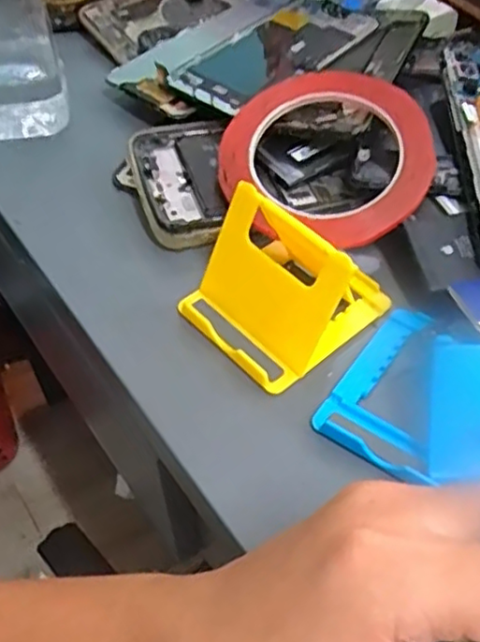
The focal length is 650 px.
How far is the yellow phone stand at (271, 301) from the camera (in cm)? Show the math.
Endpoints: (237, 184), (383, 315)
Real size ≈ 9.1 cm
Size in the image = √((383 − 237)² + (315 − 184)²) = 196 px
Depth = focal length × real size ÷ size in the image = 650 × 9.1 ÷ 196 = 30.2 cm
